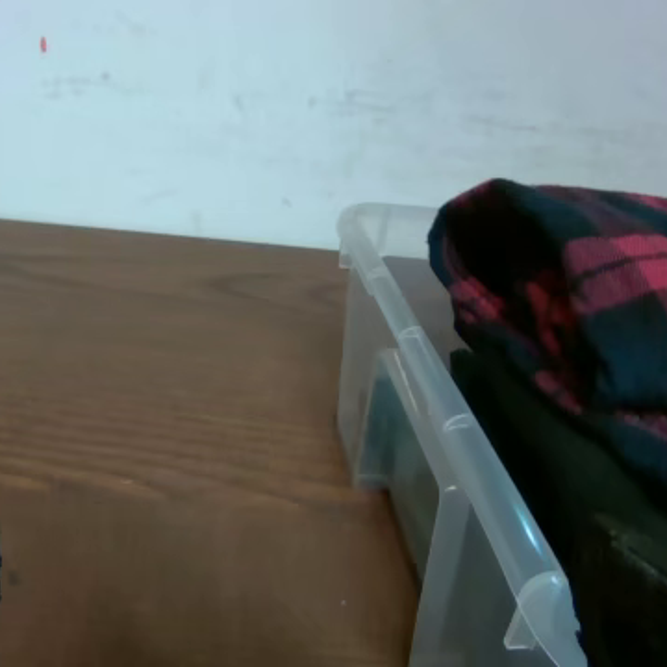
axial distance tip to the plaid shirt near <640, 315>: 10.4 centimetres
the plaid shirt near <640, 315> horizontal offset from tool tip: Right by 11.8 centimetres
